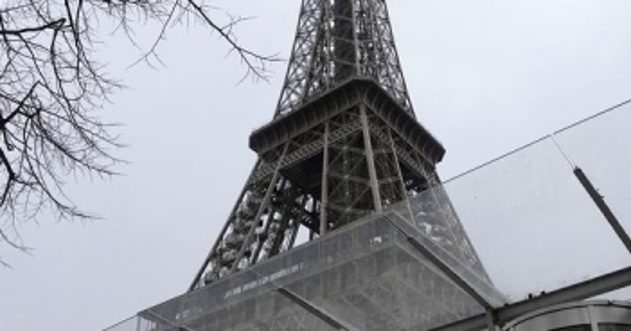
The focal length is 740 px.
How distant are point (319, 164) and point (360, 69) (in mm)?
5466

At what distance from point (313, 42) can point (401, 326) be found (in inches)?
1166

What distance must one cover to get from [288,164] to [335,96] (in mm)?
3317

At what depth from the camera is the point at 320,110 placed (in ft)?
98.8

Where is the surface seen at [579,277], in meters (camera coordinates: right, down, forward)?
(2.19, 0.93, 6.04)

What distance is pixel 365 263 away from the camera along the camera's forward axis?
653 centimetres

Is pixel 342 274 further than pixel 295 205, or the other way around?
pixel 295 205

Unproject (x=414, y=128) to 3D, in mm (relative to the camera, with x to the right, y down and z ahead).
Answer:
(4322, -1592, 32152)

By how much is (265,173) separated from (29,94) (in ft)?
82.1

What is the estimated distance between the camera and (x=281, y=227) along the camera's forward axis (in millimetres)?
29748

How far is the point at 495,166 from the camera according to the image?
607cm

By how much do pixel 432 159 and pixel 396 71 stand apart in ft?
15.6

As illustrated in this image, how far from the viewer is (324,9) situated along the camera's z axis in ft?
124

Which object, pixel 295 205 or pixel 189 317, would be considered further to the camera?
pixel 295 205

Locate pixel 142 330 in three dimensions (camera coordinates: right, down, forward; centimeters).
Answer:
(-190, 182, 814)

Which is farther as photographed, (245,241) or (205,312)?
(245,241)

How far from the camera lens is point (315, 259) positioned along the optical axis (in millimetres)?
6724

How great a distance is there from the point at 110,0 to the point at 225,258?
76.6 ft

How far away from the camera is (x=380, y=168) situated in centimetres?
2843

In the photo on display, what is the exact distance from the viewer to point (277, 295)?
23.0 feet

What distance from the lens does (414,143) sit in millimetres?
31934
